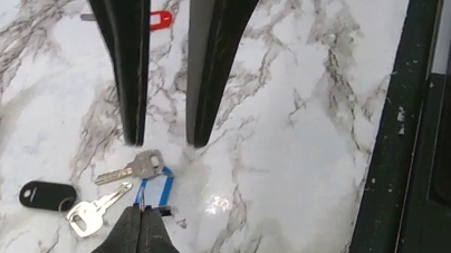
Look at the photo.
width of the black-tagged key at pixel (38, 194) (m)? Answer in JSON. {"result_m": 0.020}
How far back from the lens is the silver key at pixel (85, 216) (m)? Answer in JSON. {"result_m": 0.316}
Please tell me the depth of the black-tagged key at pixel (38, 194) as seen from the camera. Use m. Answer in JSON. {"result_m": 0.330}
